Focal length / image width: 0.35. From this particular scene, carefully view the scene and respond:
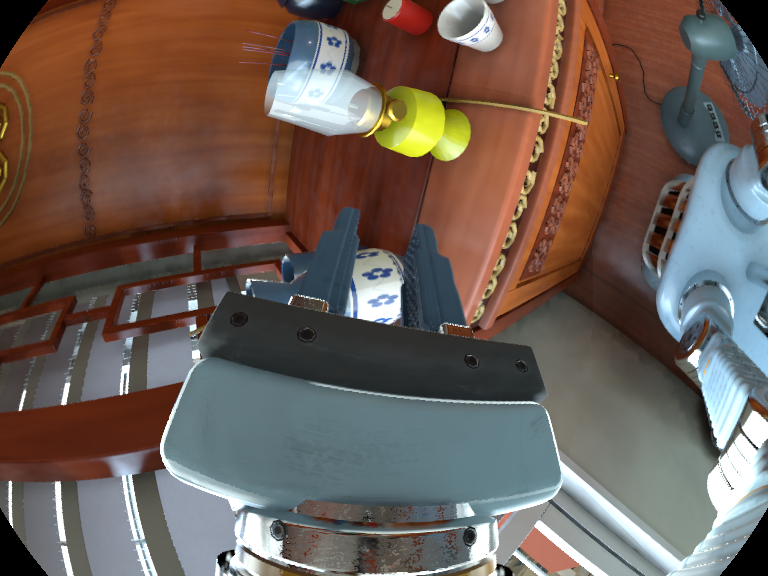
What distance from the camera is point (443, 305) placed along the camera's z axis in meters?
0.095

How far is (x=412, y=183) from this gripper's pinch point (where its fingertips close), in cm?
18.0

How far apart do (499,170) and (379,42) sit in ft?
0.987

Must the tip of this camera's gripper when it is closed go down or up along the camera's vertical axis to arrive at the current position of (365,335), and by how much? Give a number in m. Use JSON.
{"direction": "down", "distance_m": 0.041}

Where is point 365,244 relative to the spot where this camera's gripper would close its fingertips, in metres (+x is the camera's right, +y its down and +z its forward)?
(-0.027, -0.036, 0.247)

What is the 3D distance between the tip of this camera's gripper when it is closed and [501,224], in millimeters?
134

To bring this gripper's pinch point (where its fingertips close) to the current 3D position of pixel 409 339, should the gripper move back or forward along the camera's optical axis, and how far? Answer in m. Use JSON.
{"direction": "back", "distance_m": 0.083}

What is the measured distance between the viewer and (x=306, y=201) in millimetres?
556

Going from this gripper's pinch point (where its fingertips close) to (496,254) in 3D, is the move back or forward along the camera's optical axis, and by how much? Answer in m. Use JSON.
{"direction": "forward", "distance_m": 0.094}

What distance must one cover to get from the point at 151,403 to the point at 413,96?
1.219 feet

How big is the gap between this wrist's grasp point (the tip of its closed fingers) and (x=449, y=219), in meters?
0.142

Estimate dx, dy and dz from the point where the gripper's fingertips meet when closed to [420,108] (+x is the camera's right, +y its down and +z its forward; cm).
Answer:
(3.0, -11.5, 2.9)

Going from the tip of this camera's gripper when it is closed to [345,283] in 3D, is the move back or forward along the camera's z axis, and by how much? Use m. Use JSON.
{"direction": "back", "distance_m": 0.057}

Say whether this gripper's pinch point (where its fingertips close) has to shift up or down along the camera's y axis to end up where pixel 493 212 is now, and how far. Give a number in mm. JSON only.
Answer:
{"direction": "up", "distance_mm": 40}

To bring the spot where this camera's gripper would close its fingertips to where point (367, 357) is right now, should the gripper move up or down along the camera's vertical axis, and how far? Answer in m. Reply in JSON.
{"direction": "down", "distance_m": 0.046}

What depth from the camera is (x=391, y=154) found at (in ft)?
1.043

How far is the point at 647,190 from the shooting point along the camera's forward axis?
625mm

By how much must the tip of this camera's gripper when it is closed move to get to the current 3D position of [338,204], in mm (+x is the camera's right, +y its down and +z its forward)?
(-79, -116, 294)

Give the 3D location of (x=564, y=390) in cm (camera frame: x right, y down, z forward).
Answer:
(41.7, 23.7, 48.6)

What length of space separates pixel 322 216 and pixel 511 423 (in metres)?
0.503
